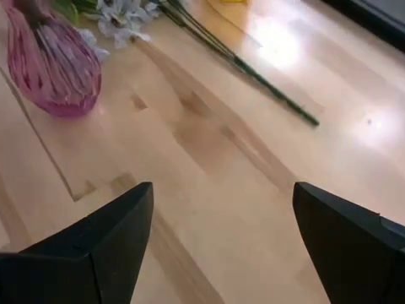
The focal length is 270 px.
Input: Looking at the image, how far left or right of the fingertips is the pink vase at x=55, y=71?
Output: Left 11.0 cm.
Input: Give the vertical distance between the gripper's pointing direction and the loose white spray at x=118, y=13 in the hand-mounted camera view.
Output: Up 8.7 cm.
Input: Is the gripper going to be short of the loose white spray at x=118, y=13 even after moving 9 cm in the direction it points?
Output: Yes.
